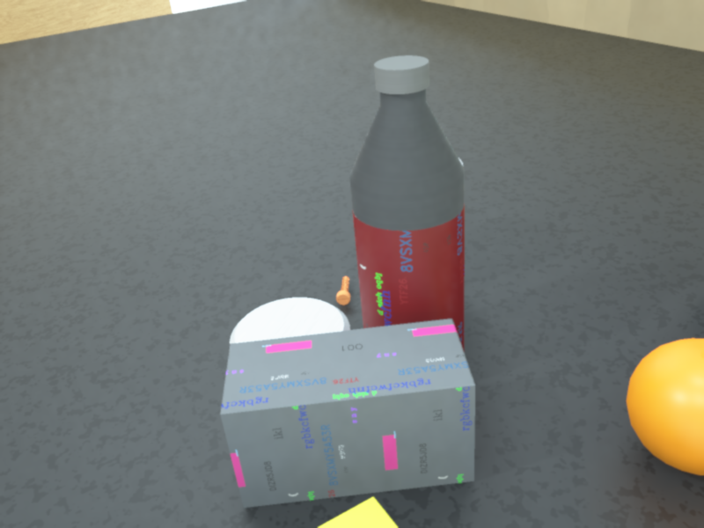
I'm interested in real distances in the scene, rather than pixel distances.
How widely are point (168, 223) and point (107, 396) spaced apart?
0.890ft

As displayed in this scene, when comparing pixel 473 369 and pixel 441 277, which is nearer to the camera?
pixel 441 277

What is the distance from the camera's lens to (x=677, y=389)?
34.7cm

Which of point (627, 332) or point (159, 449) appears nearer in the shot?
point (159, 449)

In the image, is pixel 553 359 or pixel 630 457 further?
pixel 553 359

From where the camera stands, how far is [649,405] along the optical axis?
35.7 cm

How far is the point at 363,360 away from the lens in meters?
0.369

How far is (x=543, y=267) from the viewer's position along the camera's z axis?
571 millimetres

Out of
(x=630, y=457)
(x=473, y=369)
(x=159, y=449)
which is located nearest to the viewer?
(x=630, y=457)

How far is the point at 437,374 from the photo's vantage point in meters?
0.354

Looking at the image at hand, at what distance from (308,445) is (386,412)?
0.047 m

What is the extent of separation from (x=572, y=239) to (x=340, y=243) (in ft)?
0.707

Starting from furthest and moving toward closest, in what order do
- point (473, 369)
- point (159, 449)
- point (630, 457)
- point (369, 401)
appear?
1. point (473, 369)
2. point (159, 449)
3. point (630, 457)
4. point (369, 401)

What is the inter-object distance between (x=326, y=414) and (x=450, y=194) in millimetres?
140

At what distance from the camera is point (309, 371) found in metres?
0.365

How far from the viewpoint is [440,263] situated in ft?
1.299

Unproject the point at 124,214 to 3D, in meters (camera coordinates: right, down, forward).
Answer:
(-0.253, -0.055, 0.739)

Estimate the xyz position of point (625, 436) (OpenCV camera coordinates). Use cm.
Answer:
(16.5, 10.5, 40.2)

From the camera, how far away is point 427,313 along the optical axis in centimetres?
41.0

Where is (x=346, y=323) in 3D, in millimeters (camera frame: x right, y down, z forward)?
(-4, 42, 470)

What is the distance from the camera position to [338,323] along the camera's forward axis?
1.534 ft

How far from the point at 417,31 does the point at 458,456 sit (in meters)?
1.195

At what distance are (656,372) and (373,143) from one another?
20.0 cm
